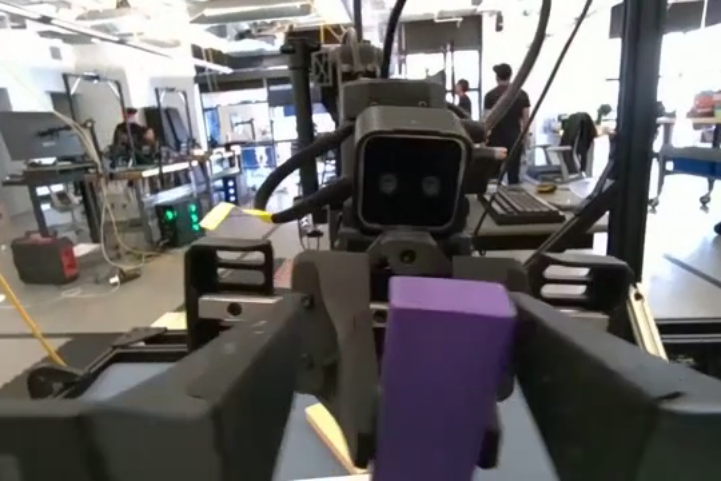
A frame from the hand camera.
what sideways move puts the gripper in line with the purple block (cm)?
right 0.7
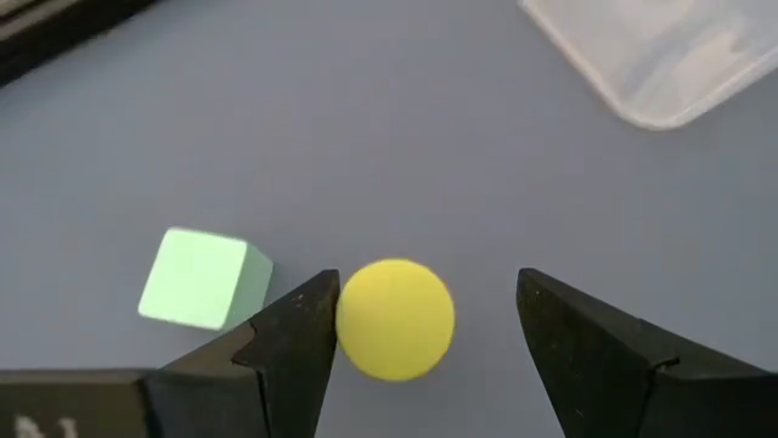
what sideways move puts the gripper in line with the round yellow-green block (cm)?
left 0.9
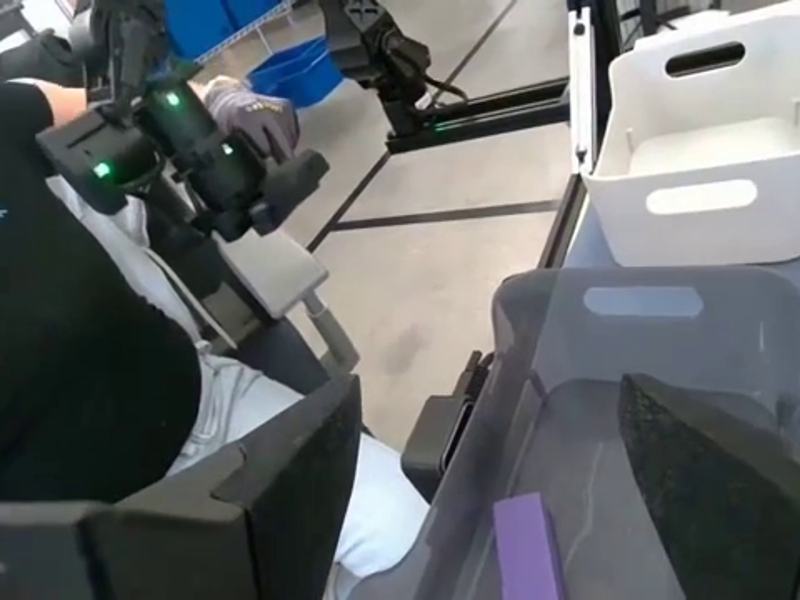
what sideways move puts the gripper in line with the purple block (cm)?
right 3.4
